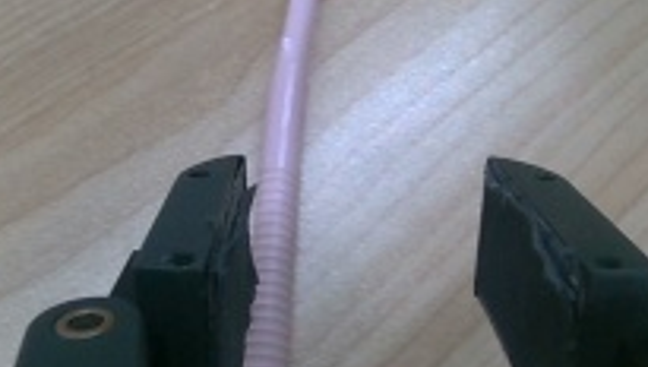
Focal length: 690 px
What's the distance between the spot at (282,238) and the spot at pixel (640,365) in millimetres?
roughly 73 mm
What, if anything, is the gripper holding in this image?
It is holding nothing.
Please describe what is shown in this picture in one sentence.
A slender, pale pink object with a ribbed section lies on a light wood-grain surface, with the dark fingers of a gripper visible in the foreground.
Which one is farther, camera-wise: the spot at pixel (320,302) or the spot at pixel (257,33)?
the spot at pixel (257,33)
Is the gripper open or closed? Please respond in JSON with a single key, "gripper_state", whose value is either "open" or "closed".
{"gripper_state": "open"}
